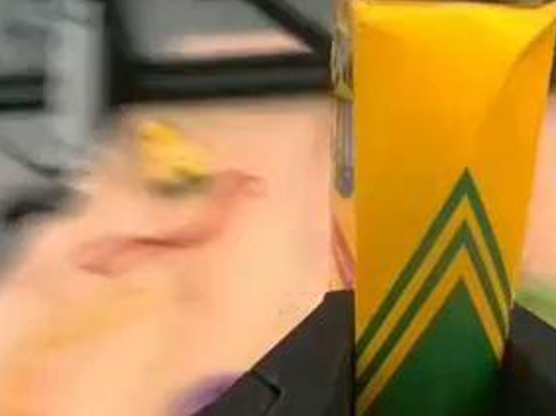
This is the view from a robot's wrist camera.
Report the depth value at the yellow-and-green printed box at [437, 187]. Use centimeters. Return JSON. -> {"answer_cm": 7.5}
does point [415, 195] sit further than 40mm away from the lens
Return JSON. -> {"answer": true}
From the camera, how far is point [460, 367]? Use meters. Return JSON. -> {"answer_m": 0.081}
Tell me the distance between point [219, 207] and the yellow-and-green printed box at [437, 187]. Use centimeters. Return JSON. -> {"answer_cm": 39.4}
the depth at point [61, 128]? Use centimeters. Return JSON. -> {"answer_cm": 57.0}
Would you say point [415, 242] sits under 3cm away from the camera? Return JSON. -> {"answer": false}
